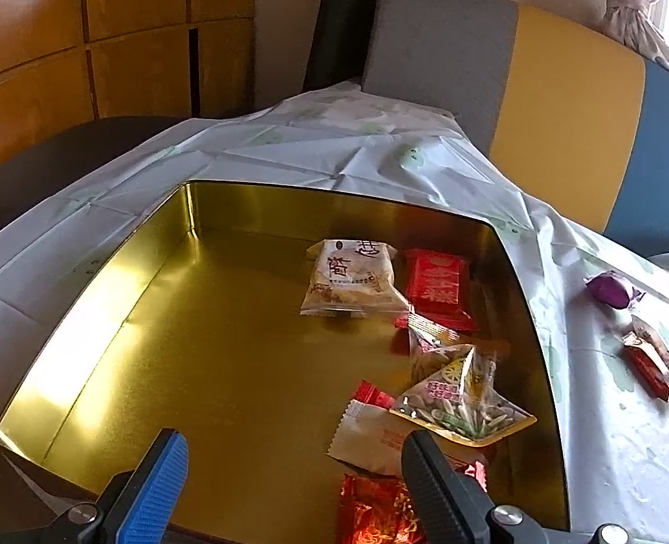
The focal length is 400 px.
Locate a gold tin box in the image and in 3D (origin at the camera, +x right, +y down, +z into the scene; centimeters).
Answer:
[200,368], at (-8.5, 6.0, 23.8)

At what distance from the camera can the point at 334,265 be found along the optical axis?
11.71 inches

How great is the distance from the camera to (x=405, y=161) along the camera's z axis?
0.506 metres

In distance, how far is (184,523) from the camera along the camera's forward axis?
6.30 inches

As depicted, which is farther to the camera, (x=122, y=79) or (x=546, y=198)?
(x=546, y=198)

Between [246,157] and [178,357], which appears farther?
[246,157]

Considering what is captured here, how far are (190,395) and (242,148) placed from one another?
15.34 inches

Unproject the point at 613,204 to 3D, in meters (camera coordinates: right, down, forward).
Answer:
(0.754, -0.209, 0.876)

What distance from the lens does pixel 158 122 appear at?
0.651 m

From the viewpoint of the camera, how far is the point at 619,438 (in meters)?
0.223

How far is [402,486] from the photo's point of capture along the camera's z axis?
157 mm

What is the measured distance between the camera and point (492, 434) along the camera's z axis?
0.177 meters

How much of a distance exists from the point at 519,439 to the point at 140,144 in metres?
0.613

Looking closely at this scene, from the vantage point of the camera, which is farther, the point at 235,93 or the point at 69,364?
the point at 235,93

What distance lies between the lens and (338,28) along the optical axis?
1027 millimetres

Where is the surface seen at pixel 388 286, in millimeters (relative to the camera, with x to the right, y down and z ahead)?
(38, 10, 278)

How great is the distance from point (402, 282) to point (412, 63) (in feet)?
2.863

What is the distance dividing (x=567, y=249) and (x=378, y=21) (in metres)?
0.863
